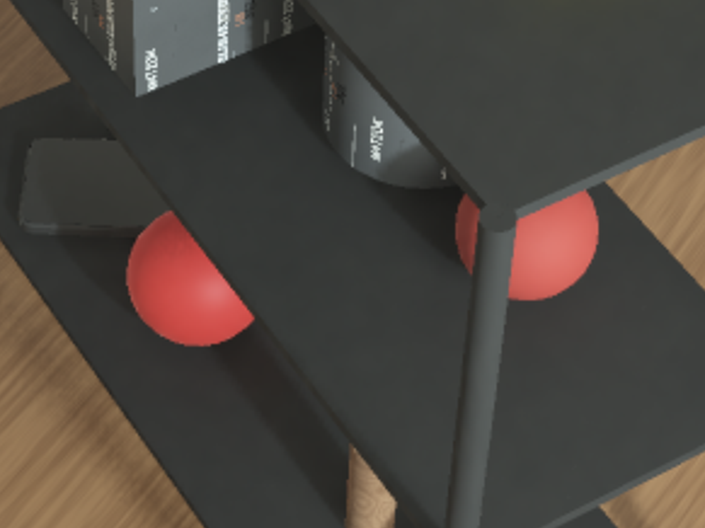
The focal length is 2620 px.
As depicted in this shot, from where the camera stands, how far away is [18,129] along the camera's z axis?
4.868ft

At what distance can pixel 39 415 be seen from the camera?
1.357 meters

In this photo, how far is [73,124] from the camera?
4.882ft

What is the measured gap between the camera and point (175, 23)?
3.907 ft

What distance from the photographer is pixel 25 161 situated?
57.79 inches

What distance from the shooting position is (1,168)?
1463 mm

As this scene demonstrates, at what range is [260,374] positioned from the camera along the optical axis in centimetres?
137.3
